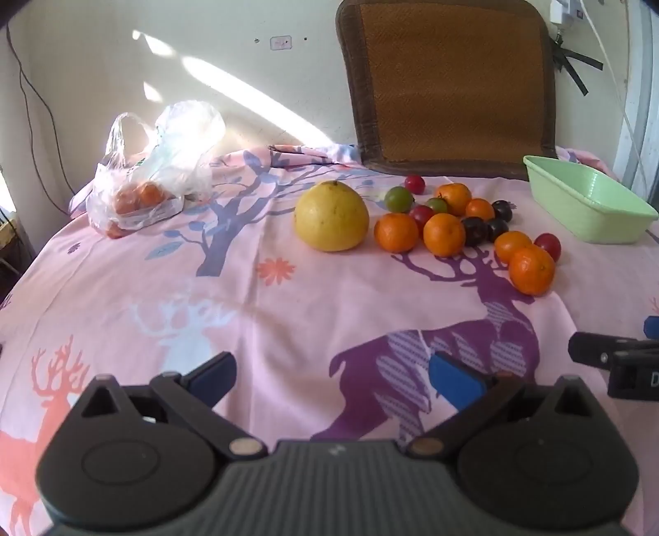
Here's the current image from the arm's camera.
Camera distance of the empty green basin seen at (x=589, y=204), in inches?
roughly 9.0 in
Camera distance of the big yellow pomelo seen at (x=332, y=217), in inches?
roughly 9.5 in
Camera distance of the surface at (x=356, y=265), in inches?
roughly 9.9 in
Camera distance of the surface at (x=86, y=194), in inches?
roughly 16.2 in
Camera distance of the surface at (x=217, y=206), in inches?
roughly 14.1 in
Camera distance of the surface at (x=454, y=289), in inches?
roughly 8.8 in
